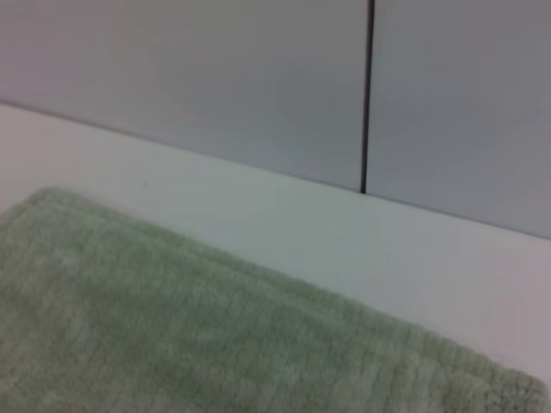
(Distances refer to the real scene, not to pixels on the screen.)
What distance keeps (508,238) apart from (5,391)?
270 millimetres

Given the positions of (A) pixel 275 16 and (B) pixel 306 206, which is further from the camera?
(B) pixel 306 206

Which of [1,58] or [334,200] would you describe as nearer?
[334,200]

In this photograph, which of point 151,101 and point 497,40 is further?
point 151,101

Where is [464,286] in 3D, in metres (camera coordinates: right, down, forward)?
(0.095, 0.041, 0.273)

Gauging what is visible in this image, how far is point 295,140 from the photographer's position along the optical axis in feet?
1.030

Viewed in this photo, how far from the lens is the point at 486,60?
0.766 ft

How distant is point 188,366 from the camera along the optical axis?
0.253 metres

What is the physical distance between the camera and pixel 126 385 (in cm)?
25.0

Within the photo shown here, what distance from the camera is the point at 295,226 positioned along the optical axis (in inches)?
12.14

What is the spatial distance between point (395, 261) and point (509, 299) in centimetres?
5.9

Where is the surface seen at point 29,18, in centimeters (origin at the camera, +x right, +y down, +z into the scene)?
(-16.2, -12.2, 33.8)

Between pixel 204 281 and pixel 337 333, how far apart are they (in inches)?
3.04

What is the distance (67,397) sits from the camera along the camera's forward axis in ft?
0.813

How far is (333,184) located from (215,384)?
142mm

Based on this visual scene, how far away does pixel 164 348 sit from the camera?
0.260m

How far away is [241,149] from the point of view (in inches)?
13.35

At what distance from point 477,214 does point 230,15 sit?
17.4cm

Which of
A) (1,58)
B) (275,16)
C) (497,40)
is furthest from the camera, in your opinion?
(1,58)

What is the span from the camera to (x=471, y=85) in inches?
9.61

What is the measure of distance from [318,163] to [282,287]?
84 millimetres

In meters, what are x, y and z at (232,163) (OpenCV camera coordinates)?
(-0.033, -0.030, 0.350)

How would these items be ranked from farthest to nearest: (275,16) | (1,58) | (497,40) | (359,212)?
(1,58) → (359,212) → (275,16) → (497,40)
